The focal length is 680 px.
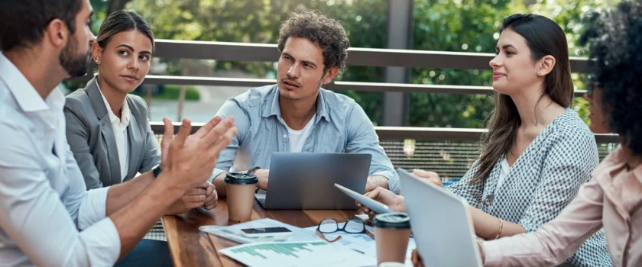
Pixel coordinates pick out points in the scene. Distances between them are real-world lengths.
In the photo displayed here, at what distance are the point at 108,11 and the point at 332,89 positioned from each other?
363 centimetres

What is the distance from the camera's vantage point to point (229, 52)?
3.33 meters

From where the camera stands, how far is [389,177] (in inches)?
91.0

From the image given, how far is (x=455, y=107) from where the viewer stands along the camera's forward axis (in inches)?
252

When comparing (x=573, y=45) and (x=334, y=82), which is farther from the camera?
(x=573, y=45)

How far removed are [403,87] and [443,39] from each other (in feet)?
9.75

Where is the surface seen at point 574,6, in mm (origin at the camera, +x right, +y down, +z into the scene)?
(2226, -1118, 5949)

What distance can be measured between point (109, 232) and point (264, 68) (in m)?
6.71

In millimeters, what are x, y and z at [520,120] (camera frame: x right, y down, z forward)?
(657, -44, 2225)

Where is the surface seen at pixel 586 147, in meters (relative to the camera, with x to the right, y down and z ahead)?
(0.72, 0.04, 1.84)

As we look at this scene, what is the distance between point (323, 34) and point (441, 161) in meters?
1.48

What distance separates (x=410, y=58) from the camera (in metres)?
3.57

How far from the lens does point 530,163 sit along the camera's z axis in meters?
1.93

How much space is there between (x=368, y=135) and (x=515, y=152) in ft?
1.92

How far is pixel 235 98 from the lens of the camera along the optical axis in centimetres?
247

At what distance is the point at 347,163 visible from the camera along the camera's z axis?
1903 millimetres

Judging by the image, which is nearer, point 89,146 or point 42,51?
point 42,51

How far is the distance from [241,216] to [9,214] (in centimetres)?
64

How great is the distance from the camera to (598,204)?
4.81 ft

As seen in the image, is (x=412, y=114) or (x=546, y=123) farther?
(x=412, y=114)

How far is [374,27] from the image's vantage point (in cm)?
619

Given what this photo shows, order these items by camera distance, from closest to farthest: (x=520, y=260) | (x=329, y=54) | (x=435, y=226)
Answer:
(x=435, y=226) < (x=520, y=260) < (x=329, y=54)

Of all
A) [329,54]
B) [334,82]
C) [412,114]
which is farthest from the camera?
[412,114]
